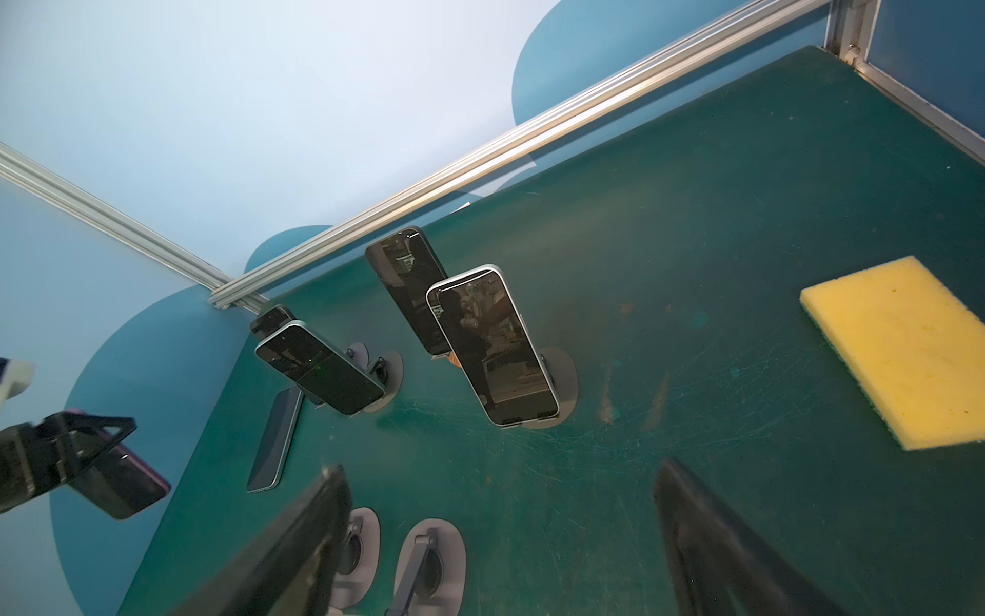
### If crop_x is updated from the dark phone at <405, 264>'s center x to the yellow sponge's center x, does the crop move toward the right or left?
right

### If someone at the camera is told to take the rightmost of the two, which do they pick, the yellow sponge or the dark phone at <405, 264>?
the yellow sponge

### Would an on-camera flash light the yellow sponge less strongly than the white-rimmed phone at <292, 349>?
no

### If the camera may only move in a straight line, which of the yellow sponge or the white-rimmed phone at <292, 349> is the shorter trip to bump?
the yellow sponge

